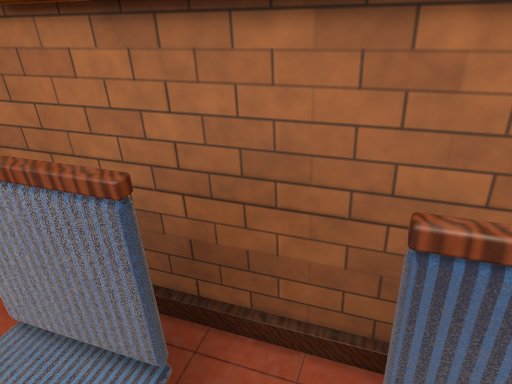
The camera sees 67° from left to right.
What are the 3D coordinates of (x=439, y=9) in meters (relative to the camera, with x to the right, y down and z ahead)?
(0.452, -0.450, 0.950)

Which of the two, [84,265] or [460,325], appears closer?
[460,325]

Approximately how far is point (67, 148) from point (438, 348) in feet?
5.096

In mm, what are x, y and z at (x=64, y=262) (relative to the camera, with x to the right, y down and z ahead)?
(-480, 177, 966)

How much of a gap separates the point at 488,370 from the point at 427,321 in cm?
13.5

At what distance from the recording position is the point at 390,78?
1063 millimetres

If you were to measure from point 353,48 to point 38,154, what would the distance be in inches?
56.27

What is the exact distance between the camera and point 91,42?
1.353 metres

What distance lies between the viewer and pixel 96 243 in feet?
2.899

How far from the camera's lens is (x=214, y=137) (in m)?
1.356

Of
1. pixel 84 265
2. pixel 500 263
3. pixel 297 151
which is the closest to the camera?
pixel 500 263

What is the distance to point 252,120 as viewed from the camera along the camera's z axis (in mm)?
1273

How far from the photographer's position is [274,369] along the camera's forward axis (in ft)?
5.142

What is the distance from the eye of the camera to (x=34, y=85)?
1.543 metres

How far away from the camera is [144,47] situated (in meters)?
1.289

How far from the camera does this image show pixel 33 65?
1497mm

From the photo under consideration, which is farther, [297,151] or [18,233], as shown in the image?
[297,151]

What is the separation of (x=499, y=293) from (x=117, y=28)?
129.8cm

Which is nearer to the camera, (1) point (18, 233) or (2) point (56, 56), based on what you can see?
(1) point (18, 233)

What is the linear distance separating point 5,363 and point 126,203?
71.5 cm

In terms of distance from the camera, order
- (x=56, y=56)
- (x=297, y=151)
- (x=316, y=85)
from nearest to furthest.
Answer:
(x=316, y=85), (x=297, y=151), (x=56, y=56)

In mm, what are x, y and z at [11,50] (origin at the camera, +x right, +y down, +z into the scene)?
(-952, -551, 1501)

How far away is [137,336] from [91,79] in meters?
0.948
